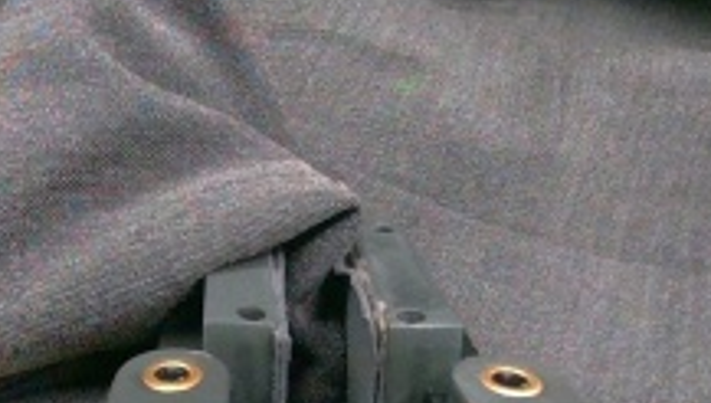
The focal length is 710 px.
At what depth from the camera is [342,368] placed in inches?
3.71

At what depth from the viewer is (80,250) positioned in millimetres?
78

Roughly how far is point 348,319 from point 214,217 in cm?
2.1

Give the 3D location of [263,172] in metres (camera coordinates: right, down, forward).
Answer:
(-0.013, -0.004, 0.097)

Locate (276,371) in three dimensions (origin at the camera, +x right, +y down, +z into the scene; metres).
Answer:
(-0.009, 0.018, 0.076)

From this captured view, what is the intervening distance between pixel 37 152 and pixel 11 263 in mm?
13

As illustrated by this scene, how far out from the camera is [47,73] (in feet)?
0.270

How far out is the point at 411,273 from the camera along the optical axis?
0.294 ft

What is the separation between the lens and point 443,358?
0.077m

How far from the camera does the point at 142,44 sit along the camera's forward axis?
0.318ft

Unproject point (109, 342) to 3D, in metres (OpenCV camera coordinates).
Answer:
(-0.029, 0.017, 0.080)

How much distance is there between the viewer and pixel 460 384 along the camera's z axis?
7.0cm

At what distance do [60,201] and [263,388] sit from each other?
3.2 centimetres

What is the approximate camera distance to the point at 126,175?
0.086 metres

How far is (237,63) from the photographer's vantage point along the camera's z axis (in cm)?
12.7
